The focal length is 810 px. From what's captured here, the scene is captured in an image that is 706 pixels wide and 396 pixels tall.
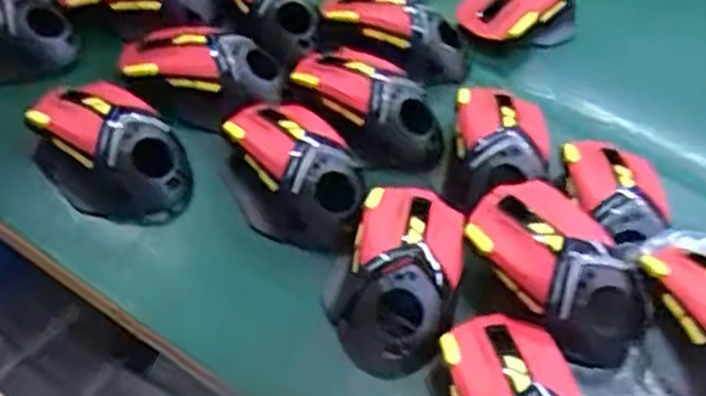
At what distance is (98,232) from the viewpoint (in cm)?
50.0

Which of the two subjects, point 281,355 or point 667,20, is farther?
point 667,20

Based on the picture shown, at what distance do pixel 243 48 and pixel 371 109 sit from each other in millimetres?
105

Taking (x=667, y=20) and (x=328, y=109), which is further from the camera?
(x=667, y=20)

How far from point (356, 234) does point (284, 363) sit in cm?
8.4

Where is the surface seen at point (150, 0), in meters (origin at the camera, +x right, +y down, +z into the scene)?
(-0.154, -0.151, 0.615)

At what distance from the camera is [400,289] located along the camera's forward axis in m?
0.444

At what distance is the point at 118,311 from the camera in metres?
0.466

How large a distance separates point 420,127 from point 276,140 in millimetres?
100

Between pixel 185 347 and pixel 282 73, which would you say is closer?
pixel 185 347

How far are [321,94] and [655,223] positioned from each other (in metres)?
0.235

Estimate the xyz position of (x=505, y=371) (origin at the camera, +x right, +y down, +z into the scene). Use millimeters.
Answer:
(78, 88, 411)

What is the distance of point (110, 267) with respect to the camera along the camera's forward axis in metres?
0.486

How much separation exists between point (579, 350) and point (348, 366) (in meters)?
0.129

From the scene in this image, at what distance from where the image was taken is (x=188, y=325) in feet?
1.549

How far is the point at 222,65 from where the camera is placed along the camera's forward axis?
56.1 centimetres

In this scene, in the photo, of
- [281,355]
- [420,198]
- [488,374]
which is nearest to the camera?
[488,374]

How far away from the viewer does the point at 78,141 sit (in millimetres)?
506

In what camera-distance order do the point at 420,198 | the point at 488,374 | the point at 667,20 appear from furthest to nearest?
the point at 667,20 > the point at 420,198 > the point at 488,374

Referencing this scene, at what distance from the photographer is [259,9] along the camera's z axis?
2.021ft

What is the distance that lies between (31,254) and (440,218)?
0.250m

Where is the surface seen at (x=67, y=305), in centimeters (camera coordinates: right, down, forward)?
(-22.3, 8.4, 63.4)

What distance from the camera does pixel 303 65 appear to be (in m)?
0.577
